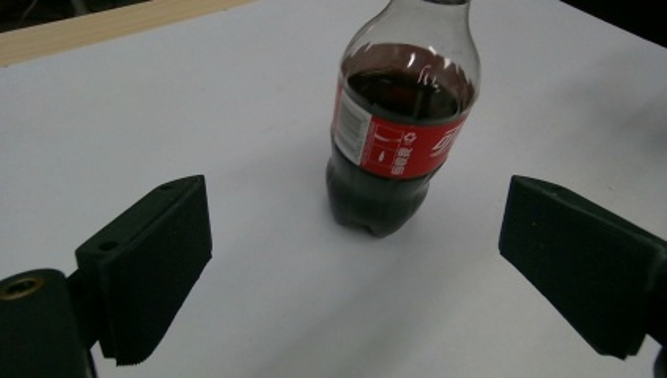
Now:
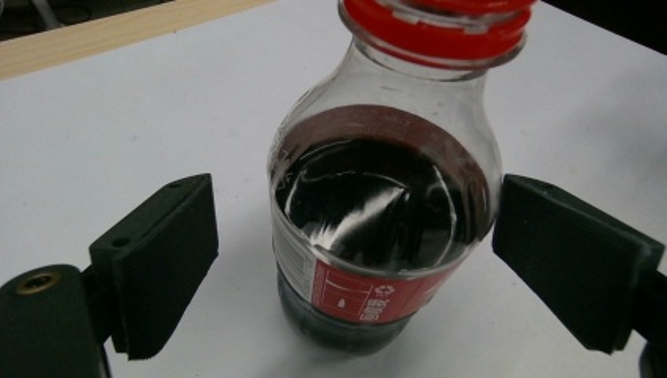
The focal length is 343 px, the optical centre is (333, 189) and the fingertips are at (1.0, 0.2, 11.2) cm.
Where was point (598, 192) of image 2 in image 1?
[573, 143]
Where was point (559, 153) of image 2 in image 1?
[544, 113]
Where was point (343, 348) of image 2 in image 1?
[374, 217]
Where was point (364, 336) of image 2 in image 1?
[392, 196]
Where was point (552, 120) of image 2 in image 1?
[541, 88]
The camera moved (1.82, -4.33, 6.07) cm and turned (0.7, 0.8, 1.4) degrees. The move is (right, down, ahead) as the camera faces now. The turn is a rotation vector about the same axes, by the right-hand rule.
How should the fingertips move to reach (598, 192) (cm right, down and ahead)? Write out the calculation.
In image 1: (573, 143)
Lens distortion: small
With the camera's turn undone = (573, 143) rotated by (-0.7, -0.8, -1.4) degrees = (564, 142)
Disparity in y = 142 - 192 = -50 px
Pixels from centre = 142 - 189 = -47 px
Depth = (focal length · move down - pixels from centre · move ahead) / disparity = (343 · (-4.33) - (-47) · 6.07) / (-50) = (-1485.19 - (-285.29)) / (-50) = -1199.9 / (-50) = 24.0 cm
Right of the camera ≈ 18.8 cm
Down from the camera ≈ 0.3 cm
From the fingertips = (right, down, depth) - fingertips = (18.8, 0.3, 24.0) - (1.0, 0.2, 11.2) = (17.8, 0.1, 12.8) cm
Between the fingers? no
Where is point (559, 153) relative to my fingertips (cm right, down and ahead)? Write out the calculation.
In image 1: (544, 113)
Lens distortion: small
With the camera's turn undone = (544, 113) rotated by (-0.7, -0.8, -1.4) degrees = (535, 113)
Disparity in y = 113 - 153 = -40 px
Pixels from centre = 113 - 189 = -76 px
Depth = (focal length · move down - pixels from centre · move ahead) / disparity = (343 · (-4.33) - (-76) · 6.07) / (-40) = (-1485.19 - (-461.32)) / (-40) = -1023.87 / (-40) = 25.6 cm
Right of the camera ≈ 17.1 cm
Down from the camera ≈ -2.7 cm
From the fingertips = (right, down, depth) - fingertips = (17.1, -2.7, 25.6) - (1.0, 0.2, 11.2) = (16.1, -2.9, 14.4) cm
Between the fingers? no
